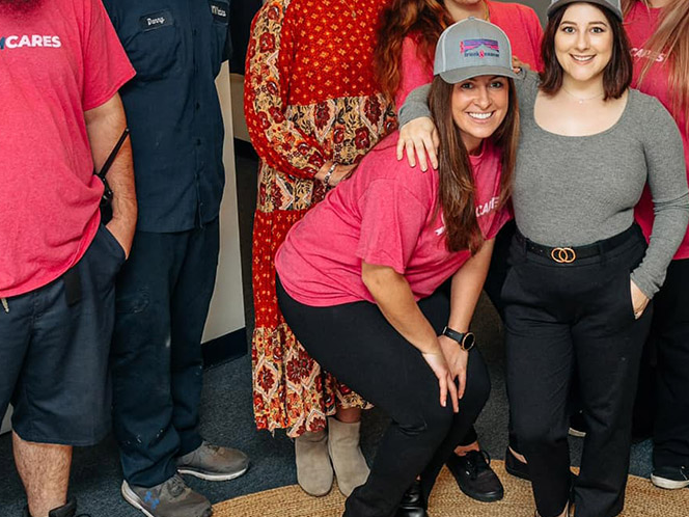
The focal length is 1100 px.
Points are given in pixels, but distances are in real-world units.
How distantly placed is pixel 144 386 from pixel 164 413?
106mm

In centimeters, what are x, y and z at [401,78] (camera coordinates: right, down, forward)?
(14, -45, 274)

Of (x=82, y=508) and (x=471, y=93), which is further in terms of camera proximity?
(x=82, y=508)

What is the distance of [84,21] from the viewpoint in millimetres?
2585

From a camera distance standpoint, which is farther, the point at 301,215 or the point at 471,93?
the point at 301,215

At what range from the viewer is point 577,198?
2491 mm

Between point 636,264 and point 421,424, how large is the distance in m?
0.63

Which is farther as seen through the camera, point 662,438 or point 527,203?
point 662,438

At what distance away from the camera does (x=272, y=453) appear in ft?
11.2

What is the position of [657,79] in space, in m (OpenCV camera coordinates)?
(0.80, -0.46, 2.75)

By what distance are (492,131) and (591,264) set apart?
0.39 m

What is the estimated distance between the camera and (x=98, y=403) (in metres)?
2.69

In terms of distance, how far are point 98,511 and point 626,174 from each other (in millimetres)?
1707

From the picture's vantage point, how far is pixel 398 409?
2.56 metres

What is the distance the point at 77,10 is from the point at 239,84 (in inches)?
175

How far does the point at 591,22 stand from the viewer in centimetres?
246

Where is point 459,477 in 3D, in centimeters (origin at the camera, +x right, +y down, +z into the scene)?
(32, 62, 313)

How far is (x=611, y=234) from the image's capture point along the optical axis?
2.53 meters

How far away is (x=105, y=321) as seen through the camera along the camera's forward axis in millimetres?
2710

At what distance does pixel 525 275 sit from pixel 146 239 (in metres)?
1.02

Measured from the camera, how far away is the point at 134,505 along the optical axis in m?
3.11
